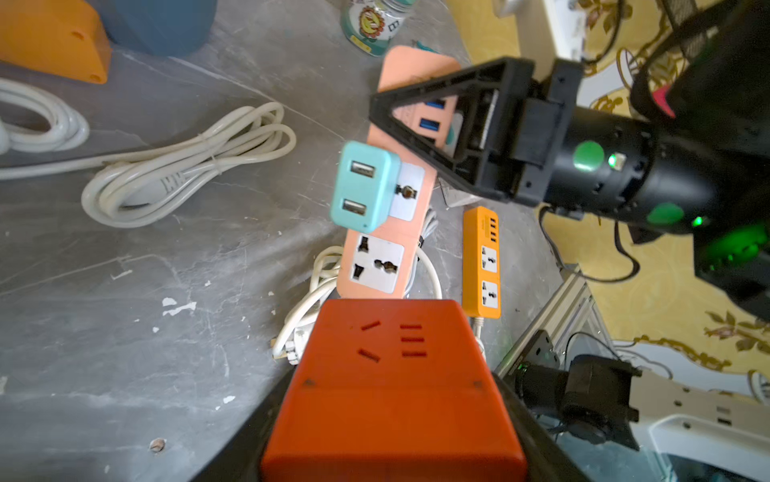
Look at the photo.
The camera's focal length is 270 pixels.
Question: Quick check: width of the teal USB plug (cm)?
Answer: About 3.3 centimeters.

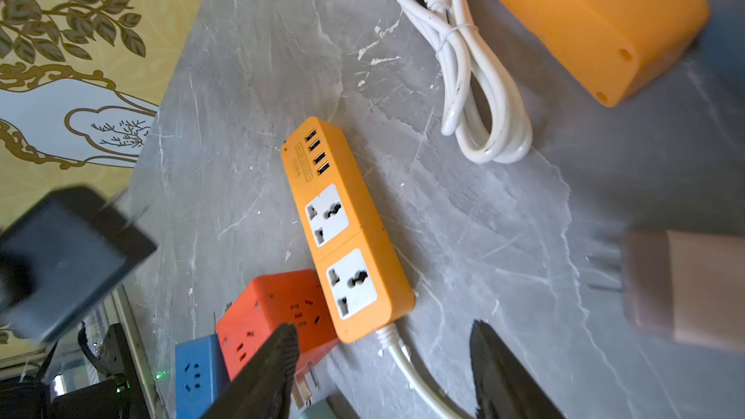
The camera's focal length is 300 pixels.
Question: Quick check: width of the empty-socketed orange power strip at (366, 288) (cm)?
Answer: About 5.6 centimeters.

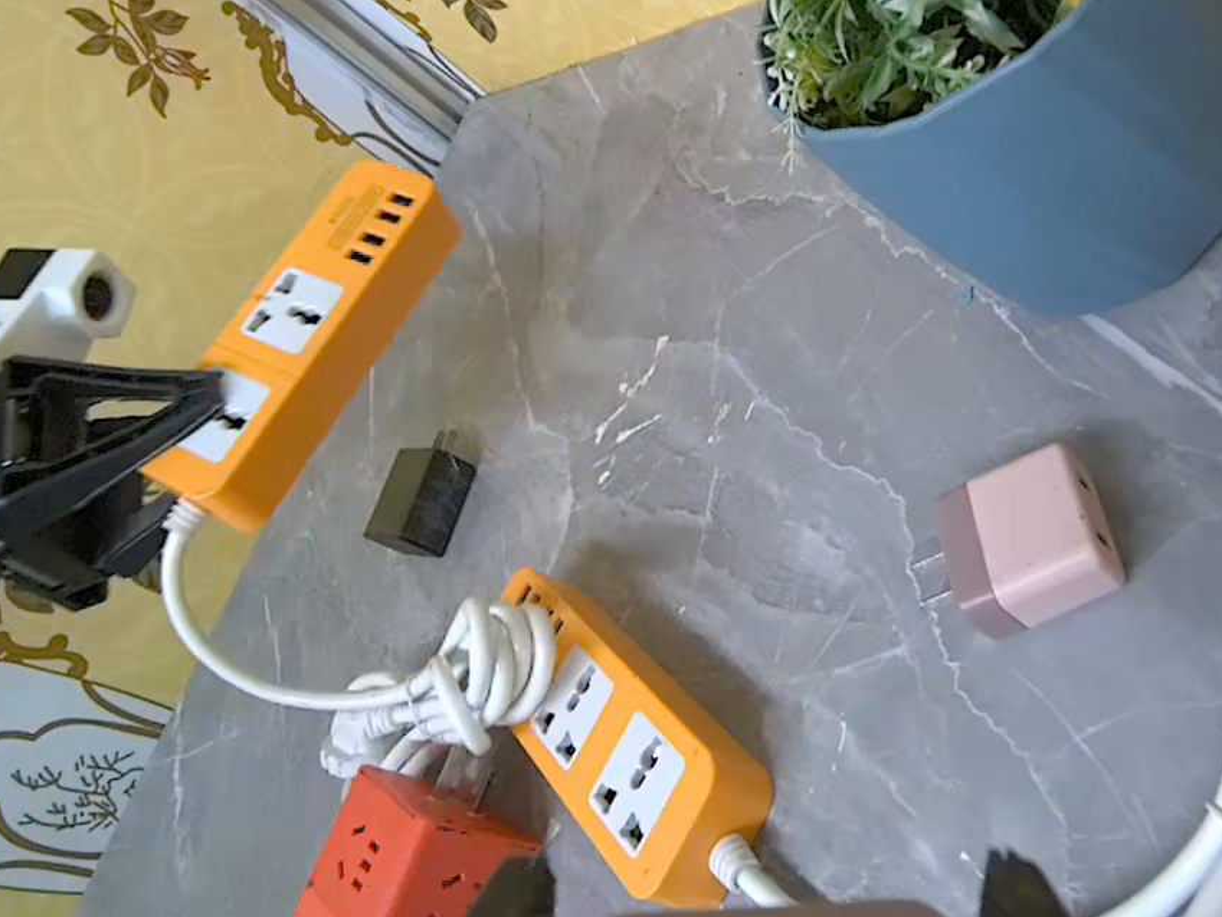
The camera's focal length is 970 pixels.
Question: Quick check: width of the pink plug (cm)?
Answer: About 4.8 centimeters.

